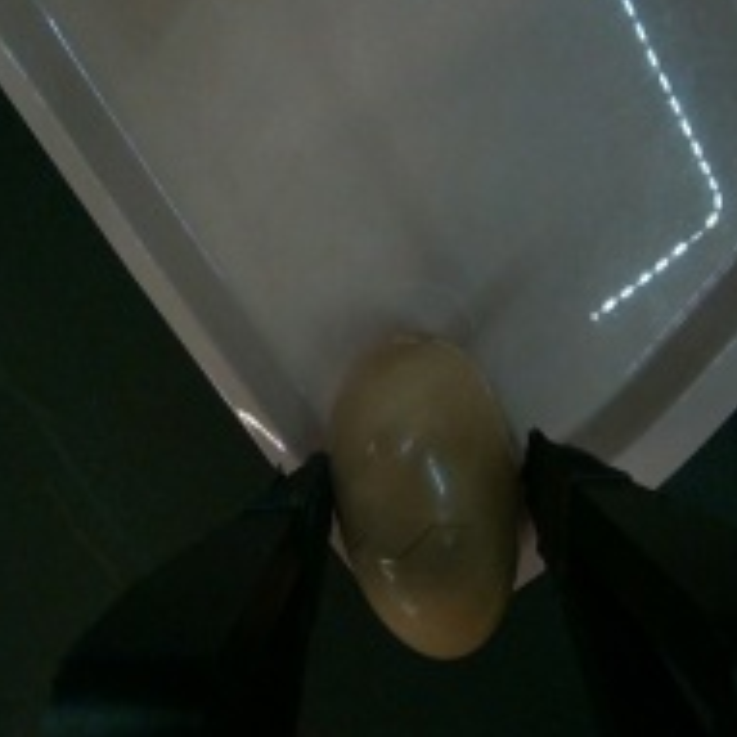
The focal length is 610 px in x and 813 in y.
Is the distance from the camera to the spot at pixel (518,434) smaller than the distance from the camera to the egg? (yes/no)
no
